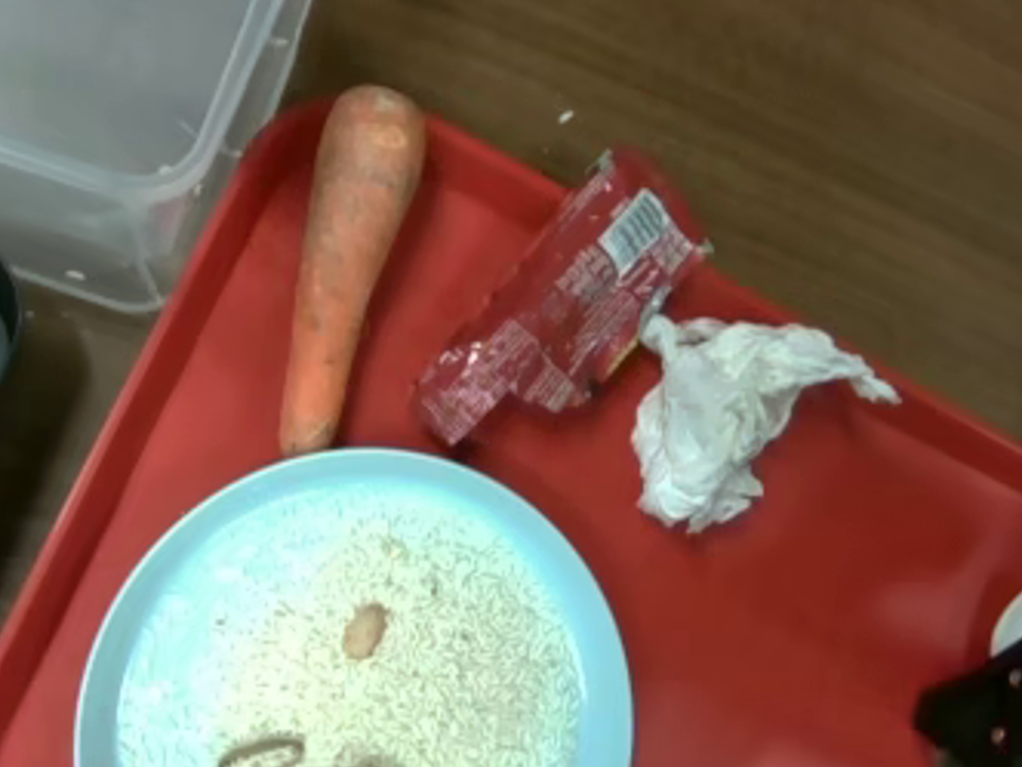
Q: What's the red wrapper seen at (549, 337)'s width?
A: 4.9 cm
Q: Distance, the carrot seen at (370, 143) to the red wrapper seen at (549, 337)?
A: 9.0 cm
